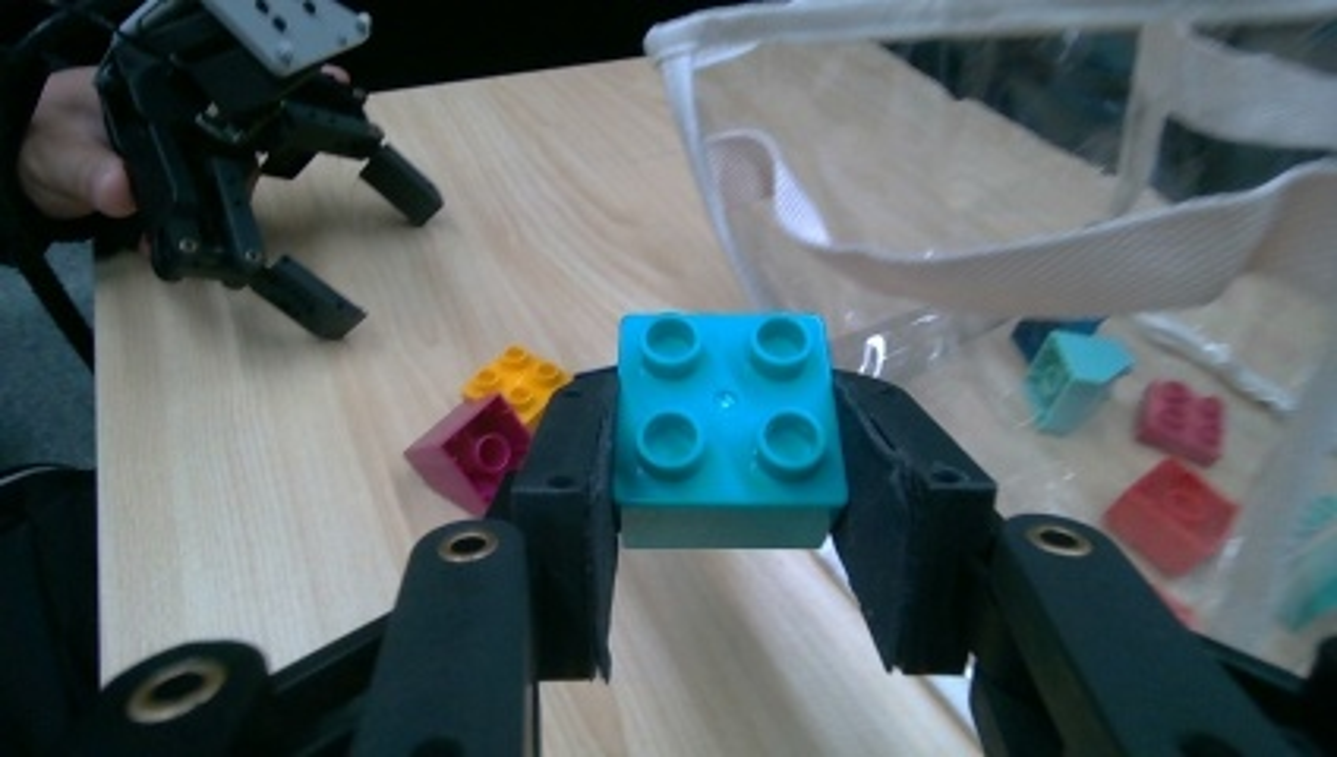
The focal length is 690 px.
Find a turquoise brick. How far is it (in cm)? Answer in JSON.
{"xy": [723, 430], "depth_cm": 9.8}
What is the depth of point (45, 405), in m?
1.086
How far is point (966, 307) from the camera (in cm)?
16.7
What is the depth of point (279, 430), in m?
0.265
